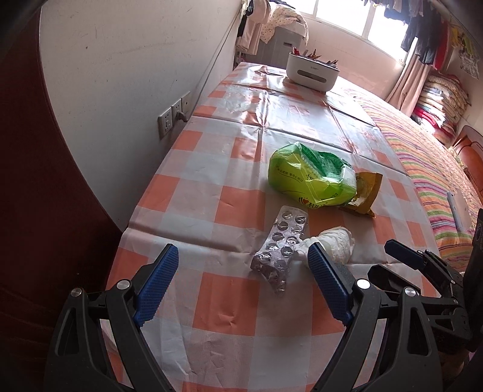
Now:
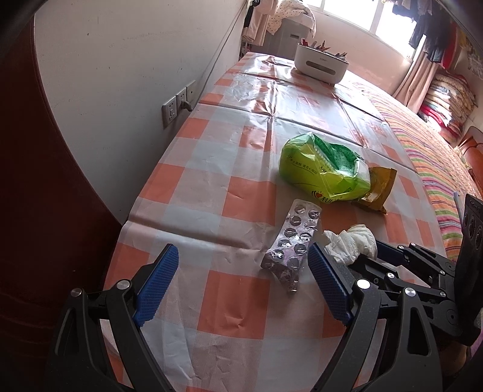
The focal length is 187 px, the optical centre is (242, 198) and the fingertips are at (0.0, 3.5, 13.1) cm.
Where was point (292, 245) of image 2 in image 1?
[279, 248]
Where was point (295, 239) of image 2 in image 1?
[281, 243]
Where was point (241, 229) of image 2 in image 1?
[232, 234]
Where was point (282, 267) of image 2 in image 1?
[270, 268]
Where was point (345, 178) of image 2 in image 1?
[331, 185]
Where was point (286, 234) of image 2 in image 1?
[273, 238]
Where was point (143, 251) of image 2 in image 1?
[142, 255]
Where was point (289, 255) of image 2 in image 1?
[276, 257]
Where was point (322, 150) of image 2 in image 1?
[309, 159]
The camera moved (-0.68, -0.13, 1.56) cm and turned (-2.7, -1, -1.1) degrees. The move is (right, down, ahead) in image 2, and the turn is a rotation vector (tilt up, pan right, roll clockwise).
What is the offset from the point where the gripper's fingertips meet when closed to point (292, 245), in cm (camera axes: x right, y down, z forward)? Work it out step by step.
Match in image 1: (279, 248)
Lens distortion: too large to triangulate
Estimated depth: about 15.6 cm
Right of the camera: about 4.4 cm
Down from the camera: about 4.1 cm
Offset = (right, down, depth) - fingertips = (4.4, 4.1, 15.6) - (0.0, 3.5, 13.1) = (4.4, 0.6, 2.5) cm
Would the fingertips close on that exact spot? no
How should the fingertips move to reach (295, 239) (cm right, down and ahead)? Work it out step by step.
Match in image 1: (281, 243)
Lens distortion: small
With the camera's turn undone = (281, 243) rotated by (2.7, 1, 1.1) degrees = (283, 235)
Parallax in x = 283 - 295 = -12 px
Pixels from centre = 283 - 242 = 41 px
Depth = (focal length * move right - pixels from centre * move ahead) / parallax = (187 * (-0.68) - 41 * 1.56) / (-12) = (-127.16 - 63.96) / (-12) = -191.12 / (-12) = 15.9 cm
Right of the camera: about 4.7 cm
Down from the camera: about 3.7 cm
Offset = (right, down, depth) - fingertips = (4.7, 3.7, 15.9) - (0.0, 3.5, 13.1) = (4.7, 0.2, 2.8) cm
Would the fingertips close on that exact spot? no
